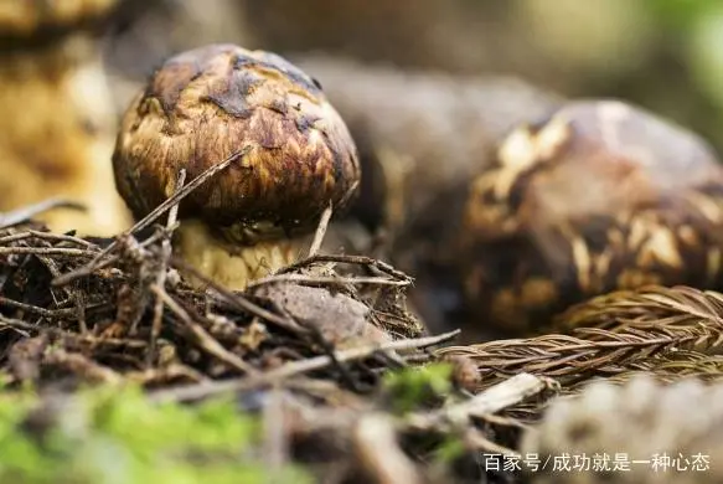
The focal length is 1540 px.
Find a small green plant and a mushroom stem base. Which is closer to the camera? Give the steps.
Small green plant: at (418, 386), depth ≈ 27.3 cm
Mushroom stem base: at (233, 256), depth ≈ 35.1 cm
Depths: 27.3 < 35.1
Closer: small green plant
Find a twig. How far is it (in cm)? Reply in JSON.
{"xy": [295, 367], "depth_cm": 27.0}
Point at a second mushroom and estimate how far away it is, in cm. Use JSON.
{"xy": [254, 184], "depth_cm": 32.8}
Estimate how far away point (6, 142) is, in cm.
51.1
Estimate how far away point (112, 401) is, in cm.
24.8
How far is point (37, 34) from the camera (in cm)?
48.8
